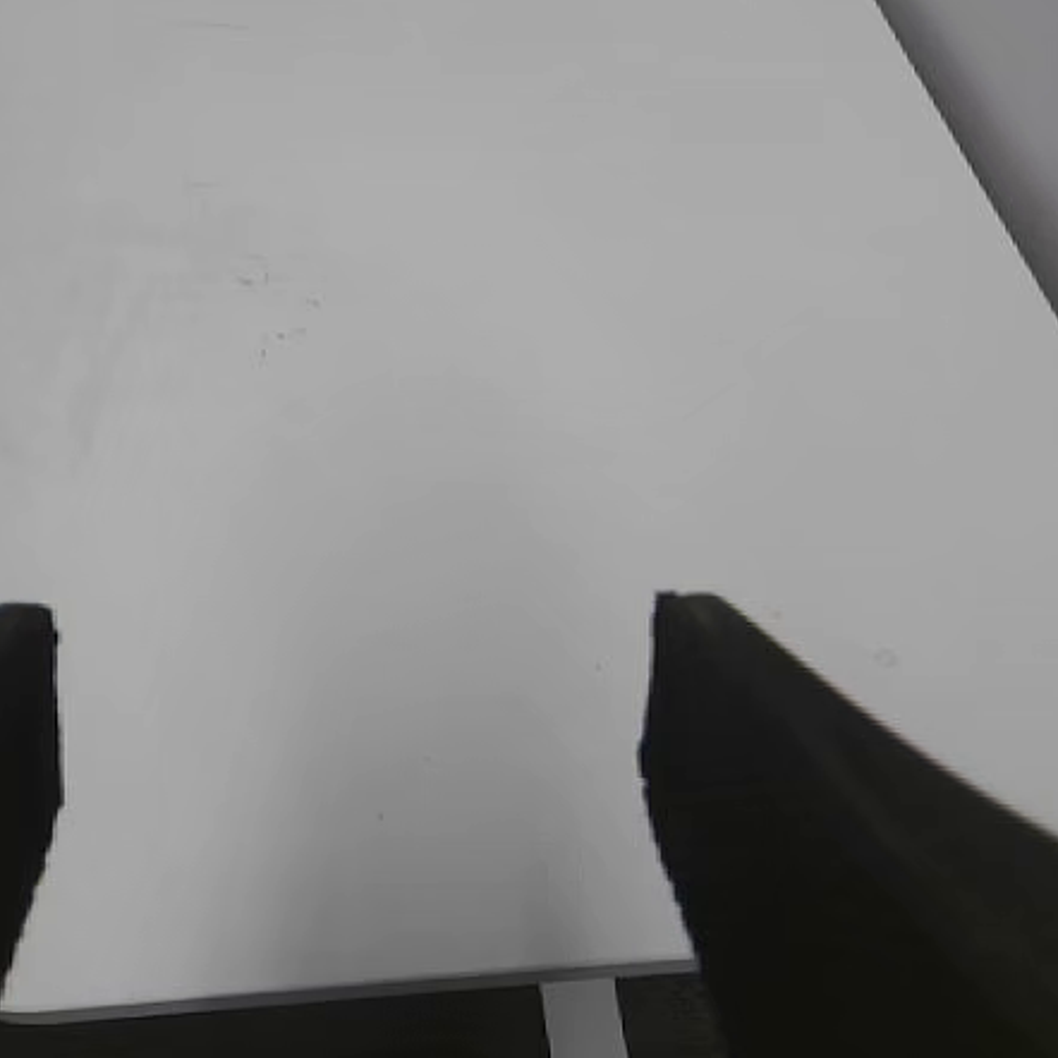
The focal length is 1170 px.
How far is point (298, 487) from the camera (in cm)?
41.2
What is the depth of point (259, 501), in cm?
40.8
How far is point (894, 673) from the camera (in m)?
0.370
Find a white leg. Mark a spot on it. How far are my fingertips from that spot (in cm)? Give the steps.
Where the fingertips would meet: at (357, 686), depth ≈ 12.1 cm
White leg: at (580, 1023), depth ≈ 32.8 cm
Forward = object depth − fingertip depth = 32.8 − 12.1 = 20.7 cm
Right of the fingertips ≈ 6.0 cm
Down from the fingertips ≈ 13.6 cm
Total distance = √(forward² + right² + down²) = √(20.7² + 6.0² + 13.6²) = 25.5 cm
